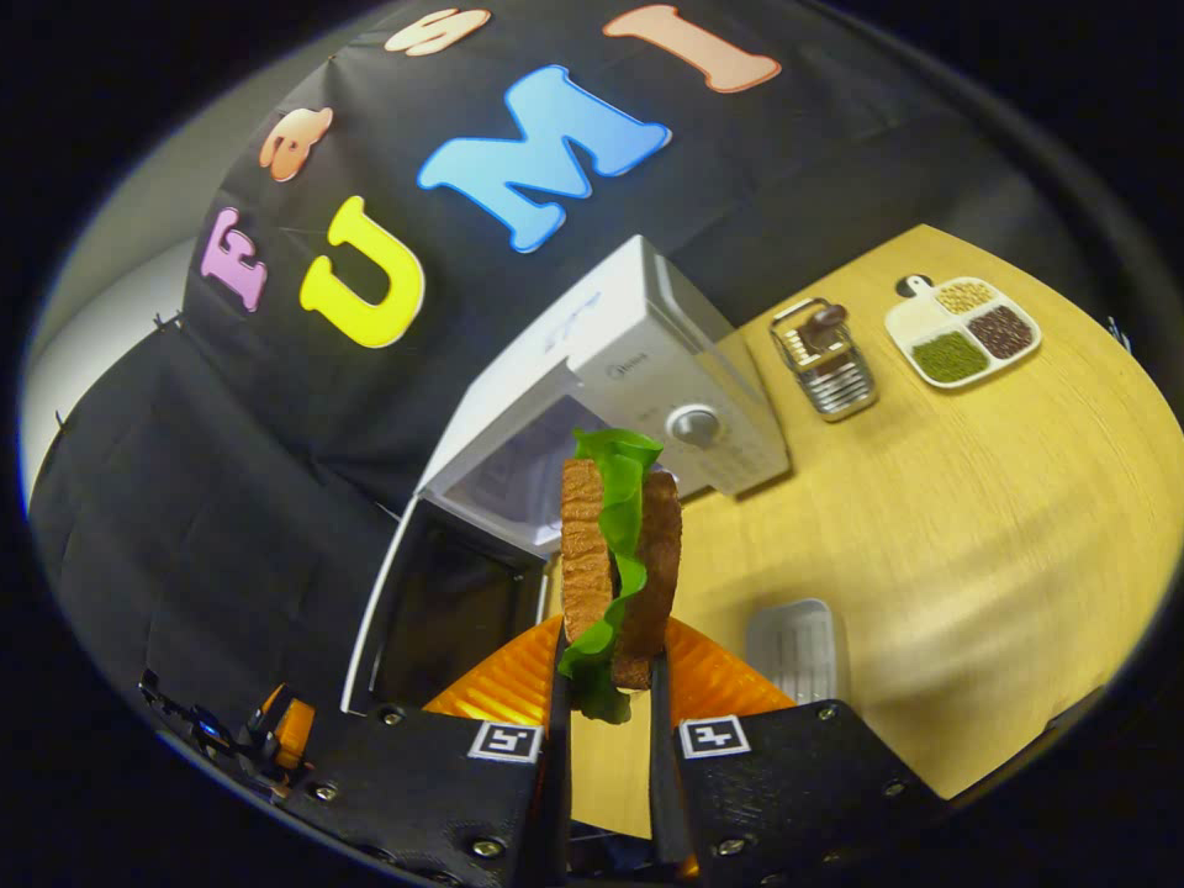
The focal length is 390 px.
1. gripper aperture needed for the sandwich near (618, 495)? Answer in centimetres.
Somewhere near 3.5 cm.
2. From where this photo was taken, how far away is the sandwich near (618, 495)? Answer in centimetres.
About 11.0 cm from the camera.
